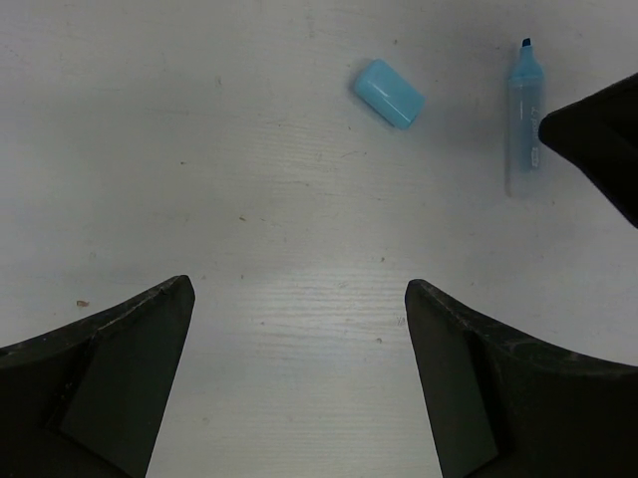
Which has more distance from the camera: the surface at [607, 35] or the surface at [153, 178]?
The surface at [607, 35] is the more distant one.

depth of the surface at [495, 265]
Estimated at 27.4 cm.

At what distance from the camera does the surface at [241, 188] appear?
Roughly 23.8 cm.

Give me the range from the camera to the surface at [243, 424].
I'd say 25.5 cm.

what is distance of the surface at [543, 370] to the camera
6.1 cm.

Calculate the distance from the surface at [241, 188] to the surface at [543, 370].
~20.1 cm

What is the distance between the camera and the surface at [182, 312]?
Depth: 14.0 cm.

